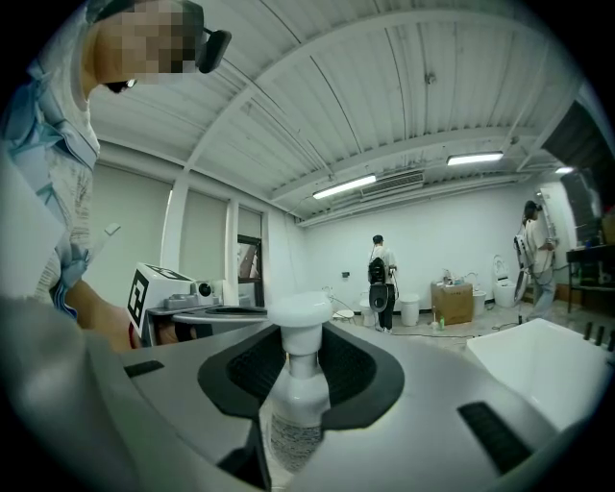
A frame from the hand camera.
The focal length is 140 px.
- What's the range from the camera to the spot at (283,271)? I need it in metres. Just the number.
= 3.174
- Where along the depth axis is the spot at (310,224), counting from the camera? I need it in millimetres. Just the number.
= 3871
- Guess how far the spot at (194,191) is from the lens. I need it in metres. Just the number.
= 1.888
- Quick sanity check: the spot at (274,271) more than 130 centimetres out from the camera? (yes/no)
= Yes
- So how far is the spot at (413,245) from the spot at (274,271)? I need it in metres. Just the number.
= 3.042
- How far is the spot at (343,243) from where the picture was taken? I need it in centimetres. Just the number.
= 359.4
